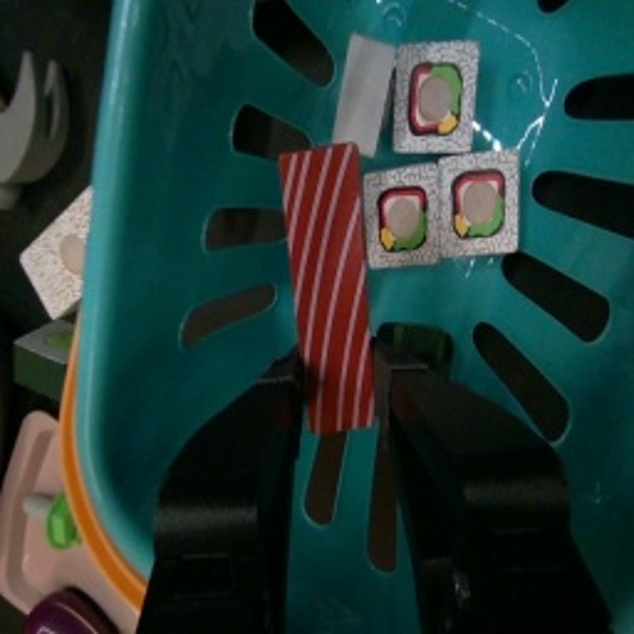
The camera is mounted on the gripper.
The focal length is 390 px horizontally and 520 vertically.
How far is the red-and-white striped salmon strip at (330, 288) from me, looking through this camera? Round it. It's about 0.13 meters away.
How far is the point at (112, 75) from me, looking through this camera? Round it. It's about 0.10 meters away.
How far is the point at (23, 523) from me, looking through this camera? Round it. It's about 0.31 meters away.
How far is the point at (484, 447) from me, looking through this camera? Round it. It's about 0.08 meters away.
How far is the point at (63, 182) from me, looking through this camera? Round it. It's about 0.25 meters away.
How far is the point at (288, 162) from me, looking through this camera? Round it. It's about 0.12 meters away.
